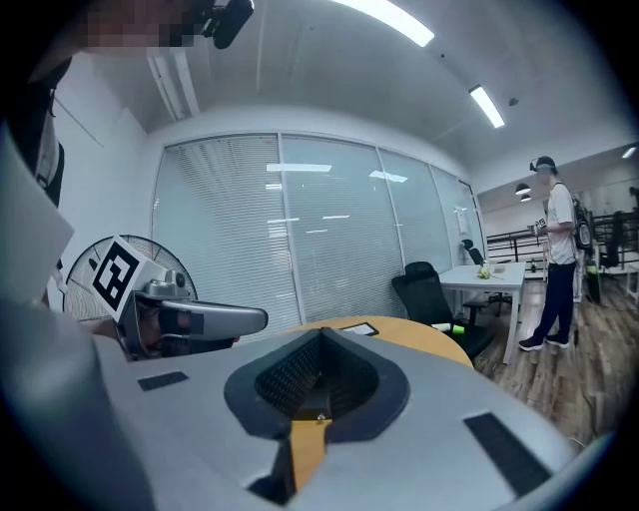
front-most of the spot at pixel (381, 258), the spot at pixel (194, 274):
spot at pixel (194, 274)
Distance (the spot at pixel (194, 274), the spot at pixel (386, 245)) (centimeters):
159.9
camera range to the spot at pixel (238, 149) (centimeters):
102.4
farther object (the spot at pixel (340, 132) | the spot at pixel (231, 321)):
spot at pixel (340, 132)
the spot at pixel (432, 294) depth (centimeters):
117.3
